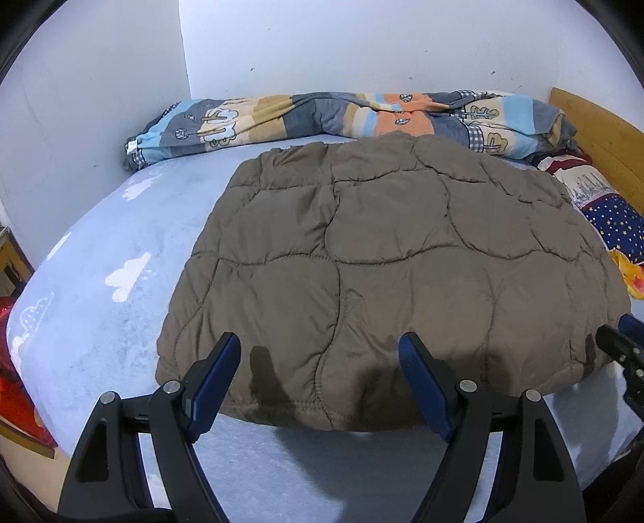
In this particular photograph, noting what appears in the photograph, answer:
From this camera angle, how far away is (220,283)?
6.65 inches

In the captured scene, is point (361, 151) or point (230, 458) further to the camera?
point (361, 151)

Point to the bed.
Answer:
[101, 281]

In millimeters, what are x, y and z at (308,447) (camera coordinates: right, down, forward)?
(-9, 134, 152)

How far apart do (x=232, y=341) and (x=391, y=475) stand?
0.154 meters

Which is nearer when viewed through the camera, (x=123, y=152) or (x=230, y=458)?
(x=230, y=458)

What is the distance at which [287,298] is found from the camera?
0.503 feet

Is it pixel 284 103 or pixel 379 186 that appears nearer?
pixel 379 186

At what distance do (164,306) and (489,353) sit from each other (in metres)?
0.314

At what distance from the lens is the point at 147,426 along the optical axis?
0.178 ft

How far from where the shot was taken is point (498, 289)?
12.9 cm

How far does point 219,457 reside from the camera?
142mm

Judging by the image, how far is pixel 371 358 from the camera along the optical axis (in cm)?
12.6

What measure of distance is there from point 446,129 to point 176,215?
722mm

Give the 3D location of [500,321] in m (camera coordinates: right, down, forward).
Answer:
(0.109, 0.031, 0.118)

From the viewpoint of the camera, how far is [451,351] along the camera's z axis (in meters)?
0.116

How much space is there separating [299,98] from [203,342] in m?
0.740

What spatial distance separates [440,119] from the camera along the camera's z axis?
58.7cm
